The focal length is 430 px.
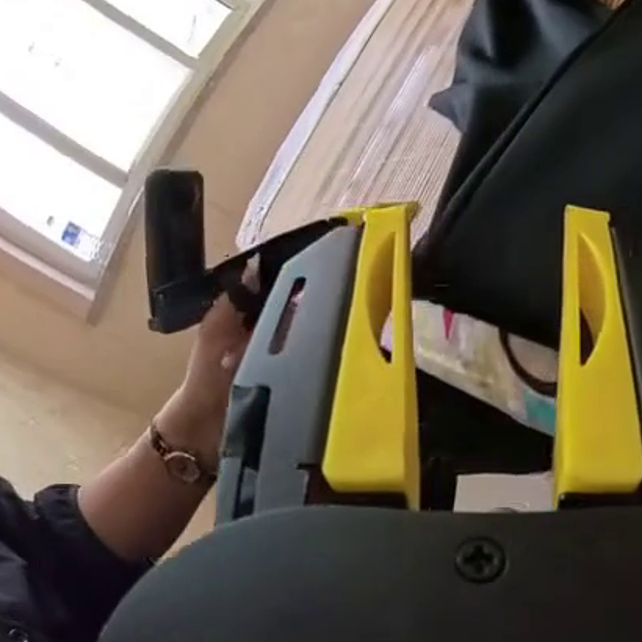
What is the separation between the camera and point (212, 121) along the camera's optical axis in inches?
56.37

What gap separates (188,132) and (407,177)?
1236 mm

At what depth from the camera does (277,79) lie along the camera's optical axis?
1424 mm

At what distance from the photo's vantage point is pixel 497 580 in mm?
48

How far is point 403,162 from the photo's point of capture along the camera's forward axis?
0.46 meters

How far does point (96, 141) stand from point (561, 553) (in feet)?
5.93

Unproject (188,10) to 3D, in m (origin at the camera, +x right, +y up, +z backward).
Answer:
(-0.609, 1.130, -1.440)

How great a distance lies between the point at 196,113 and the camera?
4.650ft

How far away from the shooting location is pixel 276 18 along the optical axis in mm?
1369

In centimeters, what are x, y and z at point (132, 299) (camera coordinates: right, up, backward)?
(-68.4, 5.0, -157.0)

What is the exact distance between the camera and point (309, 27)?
1.39 m

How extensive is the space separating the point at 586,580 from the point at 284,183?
3.012ft

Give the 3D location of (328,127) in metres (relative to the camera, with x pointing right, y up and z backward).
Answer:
(-0.001, 0.373, -0.815)

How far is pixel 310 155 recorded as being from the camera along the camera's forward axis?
2.706ft

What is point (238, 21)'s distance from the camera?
1.42m
